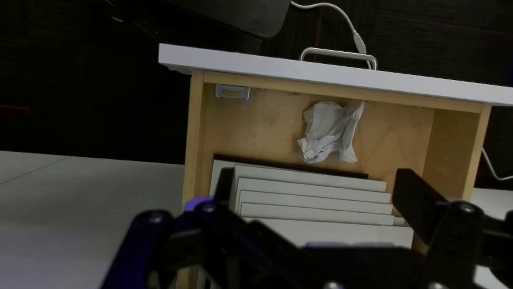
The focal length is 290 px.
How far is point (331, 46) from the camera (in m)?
1.10
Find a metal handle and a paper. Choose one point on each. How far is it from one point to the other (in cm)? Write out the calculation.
Metal handle: at (339, 53), depth ≈ 106.8 cm
Paper: at (332, 119), depth ≈ 39.8 cm
Difference across the image ≈ 35.7 cm
Depth difference = 106.8 − 39.8 = 67.0 cm
Straight-line distance = √(difference across the image² + depth difference²) = √(35.7² + 67.0²) = 75.9 cm
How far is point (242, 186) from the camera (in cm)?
41.1
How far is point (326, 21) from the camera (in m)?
1.08
